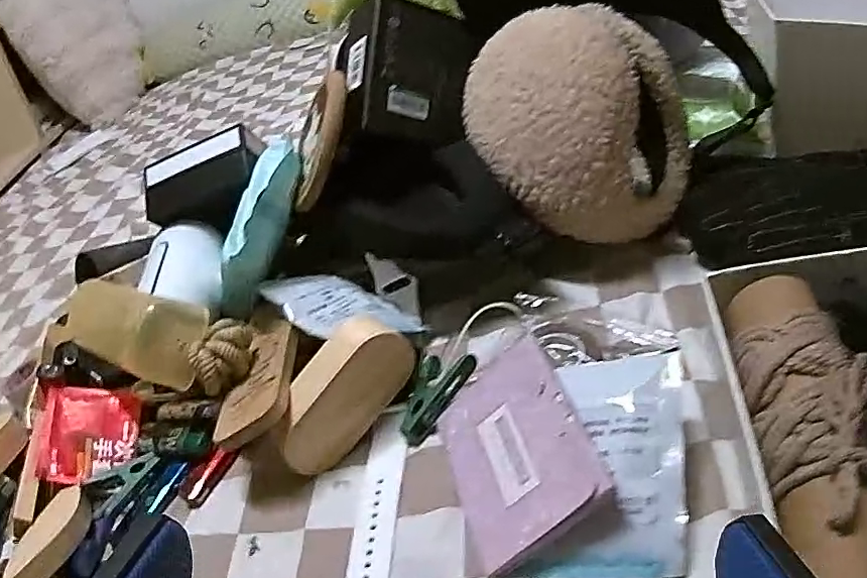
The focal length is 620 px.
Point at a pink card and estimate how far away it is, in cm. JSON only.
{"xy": [527, 455], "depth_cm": 25.4}
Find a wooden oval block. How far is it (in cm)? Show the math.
Position in the image: (346, 389)
Edges: (284, 461), (394, 329)
Apparent span = sqrt((394 - 284)^2 + (461 - 329)^2) = 172 px
True span: about 8.4 cm
Distance from the camera = focal length * true span / apparent span = 620 * 8.4 / 172 = 30.3 cm
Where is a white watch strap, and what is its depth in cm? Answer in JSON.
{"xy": [376, 556], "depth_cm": 26.1}
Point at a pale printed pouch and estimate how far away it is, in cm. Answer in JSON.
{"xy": [638, 445], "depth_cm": 23.9}
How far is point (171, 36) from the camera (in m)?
1.05
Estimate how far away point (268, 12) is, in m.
1.03
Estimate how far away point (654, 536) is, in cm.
22.3
